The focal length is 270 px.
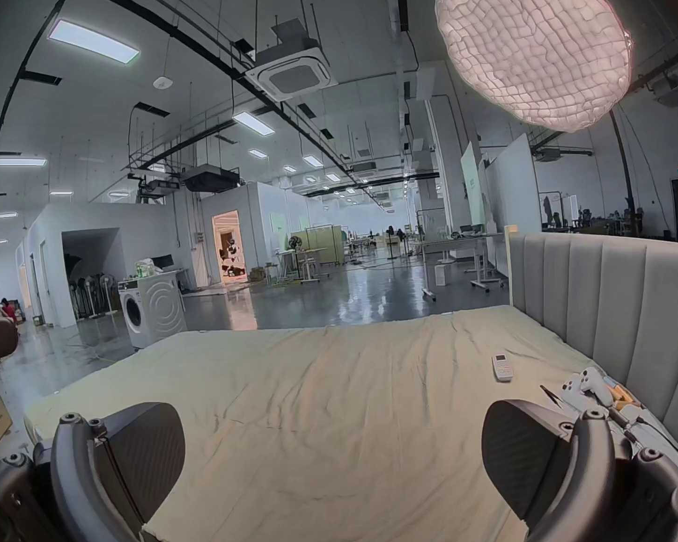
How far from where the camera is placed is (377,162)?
24.431 ft

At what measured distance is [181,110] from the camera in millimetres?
5086

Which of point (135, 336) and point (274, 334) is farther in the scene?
point (135, 336)

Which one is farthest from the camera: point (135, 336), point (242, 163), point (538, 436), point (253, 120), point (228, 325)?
point (242, 163)

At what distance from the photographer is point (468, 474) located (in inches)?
13.33

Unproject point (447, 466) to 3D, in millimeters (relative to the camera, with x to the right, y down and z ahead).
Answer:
(201, 354, 373)

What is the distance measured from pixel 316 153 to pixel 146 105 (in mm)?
4958

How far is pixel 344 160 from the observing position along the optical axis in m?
7.707

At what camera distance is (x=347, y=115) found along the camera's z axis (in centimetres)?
712.9

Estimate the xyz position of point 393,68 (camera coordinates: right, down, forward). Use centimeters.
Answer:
(134.4, -492.4, 515.5)

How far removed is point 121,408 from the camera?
0.619 meters

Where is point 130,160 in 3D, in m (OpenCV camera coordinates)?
(-5.818, -3.165, 5.524)

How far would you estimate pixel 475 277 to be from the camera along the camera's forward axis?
13.410 feet

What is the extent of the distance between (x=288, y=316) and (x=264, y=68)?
10.956 ft

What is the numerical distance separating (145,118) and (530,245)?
783.7cm

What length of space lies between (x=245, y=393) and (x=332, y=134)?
8.187 m

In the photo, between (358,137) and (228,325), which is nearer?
(228,325)

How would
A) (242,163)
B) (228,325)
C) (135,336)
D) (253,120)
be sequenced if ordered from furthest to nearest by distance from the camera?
(242,163), (253,120), (228,325), (135,336)

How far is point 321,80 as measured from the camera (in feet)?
10.510

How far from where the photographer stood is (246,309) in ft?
14.064

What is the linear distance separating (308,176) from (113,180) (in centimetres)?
598.2

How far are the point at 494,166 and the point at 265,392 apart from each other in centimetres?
398.8

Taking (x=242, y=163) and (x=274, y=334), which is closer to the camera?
(x=274, y=334)
